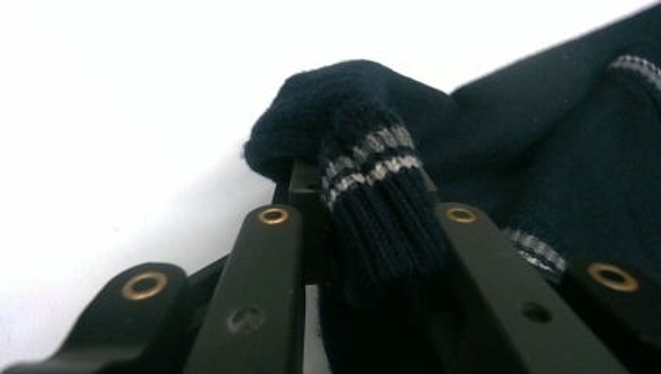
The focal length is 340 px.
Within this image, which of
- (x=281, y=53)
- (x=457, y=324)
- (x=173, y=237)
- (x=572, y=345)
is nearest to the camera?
(x=572, y=345)

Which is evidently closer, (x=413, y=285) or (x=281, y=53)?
(x=413, y=285)

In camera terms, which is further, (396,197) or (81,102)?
(81,102)

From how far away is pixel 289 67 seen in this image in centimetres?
16.8

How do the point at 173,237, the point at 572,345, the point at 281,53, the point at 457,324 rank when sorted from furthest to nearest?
the point at 281,53 → the point at 173,237 → the point at 457,324 → the point at 572,345

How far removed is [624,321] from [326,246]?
59 millimetres

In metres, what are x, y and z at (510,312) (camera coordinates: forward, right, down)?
(0.050, 0.027, 0.019)

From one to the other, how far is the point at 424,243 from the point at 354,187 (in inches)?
0.80

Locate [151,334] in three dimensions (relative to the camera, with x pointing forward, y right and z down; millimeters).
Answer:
(49, -26, 22)

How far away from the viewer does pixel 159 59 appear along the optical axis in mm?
161

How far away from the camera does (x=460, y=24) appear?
0.20 metres

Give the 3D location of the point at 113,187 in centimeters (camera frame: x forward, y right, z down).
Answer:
(13.0, -8.4, 0.0)

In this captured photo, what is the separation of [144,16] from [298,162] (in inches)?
5.54

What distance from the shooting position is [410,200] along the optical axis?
0.249 ft

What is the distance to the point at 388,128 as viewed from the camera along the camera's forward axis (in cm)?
8.4

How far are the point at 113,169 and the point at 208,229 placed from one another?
4.7 cm

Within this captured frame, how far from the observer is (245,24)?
179 mm

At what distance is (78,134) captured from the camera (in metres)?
0.14

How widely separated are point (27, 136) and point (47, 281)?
0.208ft

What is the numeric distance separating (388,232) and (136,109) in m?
0.13

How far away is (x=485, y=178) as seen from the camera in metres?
0.14

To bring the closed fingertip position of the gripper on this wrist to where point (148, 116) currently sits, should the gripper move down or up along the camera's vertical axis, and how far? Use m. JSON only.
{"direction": "up", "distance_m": 0.026}

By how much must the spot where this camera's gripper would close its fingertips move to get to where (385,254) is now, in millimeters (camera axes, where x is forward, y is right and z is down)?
(-36, 7, 19)

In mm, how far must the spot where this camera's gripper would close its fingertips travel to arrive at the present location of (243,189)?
50

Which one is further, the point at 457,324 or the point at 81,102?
the point at 81,102

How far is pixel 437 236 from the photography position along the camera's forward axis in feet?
0.23

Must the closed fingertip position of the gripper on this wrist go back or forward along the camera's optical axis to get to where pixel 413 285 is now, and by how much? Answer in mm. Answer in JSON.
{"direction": "back", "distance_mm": 36}
